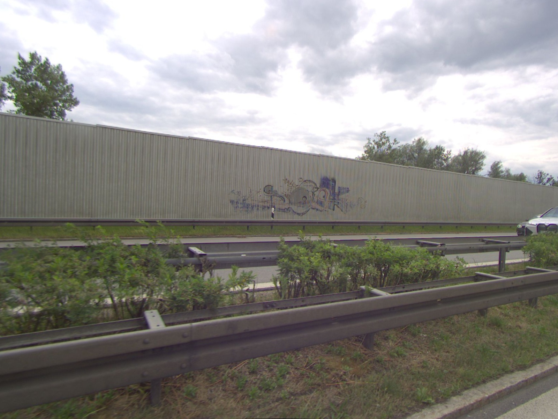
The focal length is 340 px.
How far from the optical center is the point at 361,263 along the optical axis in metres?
3.90

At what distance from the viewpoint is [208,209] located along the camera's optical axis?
17531 mm

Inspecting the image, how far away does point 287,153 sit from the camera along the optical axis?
64.9 feet

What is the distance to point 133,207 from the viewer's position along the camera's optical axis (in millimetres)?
15690

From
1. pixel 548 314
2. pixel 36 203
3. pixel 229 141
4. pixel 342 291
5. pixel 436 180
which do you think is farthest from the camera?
pixel 436 180

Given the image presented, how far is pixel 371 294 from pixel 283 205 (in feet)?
54.8

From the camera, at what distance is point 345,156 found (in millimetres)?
22010

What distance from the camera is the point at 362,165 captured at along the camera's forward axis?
22.8 meters

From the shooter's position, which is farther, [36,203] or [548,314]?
[36,203]

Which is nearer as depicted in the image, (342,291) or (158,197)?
(342,291)

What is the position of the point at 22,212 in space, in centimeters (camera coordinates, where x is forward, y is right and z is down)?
(1363, -1018, 10)

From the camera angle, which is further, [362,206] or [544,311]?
[362,206]

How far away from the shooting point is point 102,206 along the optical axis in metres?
15.1

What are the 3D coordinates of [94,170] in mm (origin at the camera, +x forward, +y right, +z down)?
(14858, -7950, -1599)

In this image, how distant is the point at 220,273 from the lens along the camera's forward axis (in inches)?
123

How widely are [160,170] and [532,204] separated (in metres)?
37.3

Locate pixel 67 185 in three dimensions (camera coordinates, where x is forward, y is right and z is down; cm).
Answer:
(1436, -882, -94)

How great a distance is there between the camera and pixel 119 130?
15.3 meters

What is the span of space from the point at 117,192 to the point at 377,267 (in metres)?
14.1

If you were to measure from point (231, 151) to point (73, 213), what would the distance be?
25.5ft

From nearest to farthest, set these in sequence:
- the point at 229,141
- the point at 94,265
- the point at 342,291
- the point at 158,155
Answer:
the point at 94,265 → the point at 342,291 → the point at 158,155 → the point at 229,141

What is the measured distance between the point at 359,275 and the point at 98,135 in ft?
47.4

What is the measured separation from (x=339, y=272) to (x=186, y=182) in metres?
14.4
